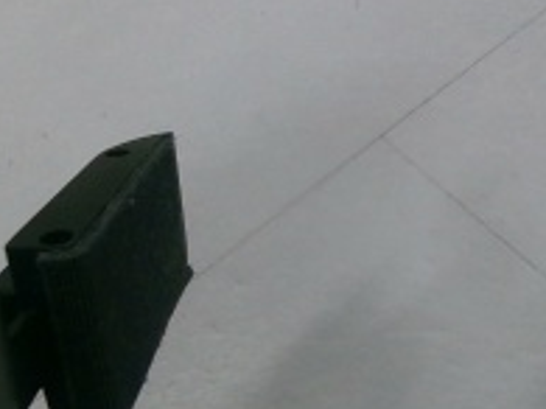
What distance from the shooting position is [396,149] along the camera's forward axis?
161 mm

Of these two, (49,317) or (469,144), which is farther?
(469,144)

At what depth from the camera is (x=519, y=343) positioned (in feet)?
0.416

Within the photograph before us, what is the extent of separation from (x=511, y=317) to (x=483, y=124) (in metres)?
0.055

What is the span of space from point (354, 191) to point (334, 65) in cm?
4.5

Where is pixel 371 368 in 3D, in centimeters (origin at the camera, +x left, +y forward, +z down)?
(-2.2, 13.1, 3.6)

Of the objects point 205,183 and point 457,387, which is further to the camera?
point 205,183

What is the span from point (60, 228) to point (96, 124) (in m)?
0.109

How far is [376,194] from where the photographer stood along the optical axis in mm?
155

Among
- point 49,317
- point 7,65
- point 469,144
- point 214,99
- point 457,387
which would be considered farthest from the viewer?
point 7,65

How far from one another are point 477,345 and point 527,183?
0.045 meters

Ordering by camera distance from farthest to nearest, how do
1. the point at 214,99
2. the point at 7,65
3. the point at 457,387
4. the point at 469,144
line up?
the point at 7,65 → the point at 214,99 → the point at 469,144 → the point at 457,387

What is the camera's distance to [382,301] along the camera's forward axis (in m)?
0.139

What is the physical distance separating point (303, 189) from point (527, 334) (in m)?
0.066

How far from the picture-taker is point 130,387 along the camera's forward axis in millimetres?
90

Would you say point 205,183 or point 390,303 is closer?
point 390,303

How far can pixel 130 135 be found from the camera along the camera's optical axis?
0.593ft

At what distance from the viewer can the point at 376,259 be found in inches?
5.71

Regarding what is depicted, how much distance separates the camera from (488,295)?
0.134 metres

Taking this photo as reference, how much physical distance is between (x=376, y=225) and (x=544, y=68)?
0.223ft

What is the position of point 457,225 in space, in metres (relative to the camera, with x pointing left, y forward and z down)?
(-0.045, 0.145, 0.005)

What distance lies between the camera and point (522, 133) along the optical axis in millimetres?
155

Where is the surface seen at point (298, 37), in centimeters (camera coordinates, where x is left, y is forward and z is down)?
(-0.8, 18.9, -5.1)
